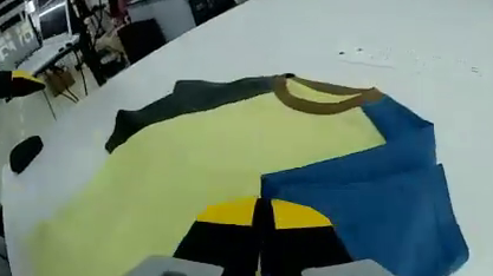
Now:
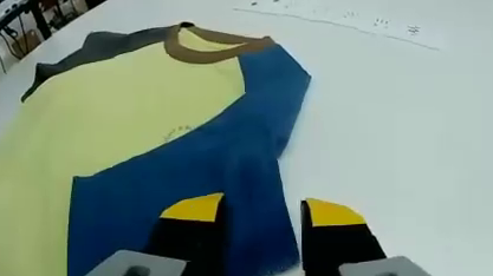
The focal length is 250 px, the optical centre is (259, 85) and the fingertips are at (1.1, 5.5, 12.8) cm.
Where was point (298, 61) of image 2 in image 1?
[409, 110]
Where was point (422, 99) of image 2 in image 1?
out of view
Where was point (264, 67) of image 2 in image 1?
[389, 117]
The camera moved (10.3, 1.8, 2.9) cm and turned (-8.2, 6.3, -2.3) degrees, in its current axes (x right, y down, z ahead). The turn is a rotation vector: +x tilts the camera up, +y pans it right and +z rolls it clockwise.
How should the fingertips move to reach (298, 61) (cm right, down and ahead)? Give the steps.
Match in image 1: (409, 110)
Lens distortion: too large to triangulate
Depth by eye ~ 24.0 cm
Right of the camera = (x - centre x) * depth / focal length = (298 - 259) * 24.0 / 250 = 3.7 cm
Down from the camera = (y - centre y) * depth / focal length = (61 - 85) * 24.0 / 250 = -2.3 cm
From the fingertips = (right, down, depth) - fingertips = (3.7, -2.3, 24.0) - (1.1, 5.5, 12.8) = (2.6, -7.8, 11.2) cm
Between the fingers? no
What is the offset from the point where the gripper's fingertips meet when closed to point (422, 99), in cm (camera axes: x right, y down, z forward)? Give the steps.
Match in image 1: out of view, so can't triangulate
Depth by eye ~ 18.2 cm
Right of the camera ~ 14.1 cm
Down from the camera ~ 1.2 cm
From the fingertips = (right, down, depth) - fingertips = (14.1, 1.2, 18.2) - (1.1, 5.5, 12.8) = (13.0, -4.3, 5.4) cm
Between the fingers? no
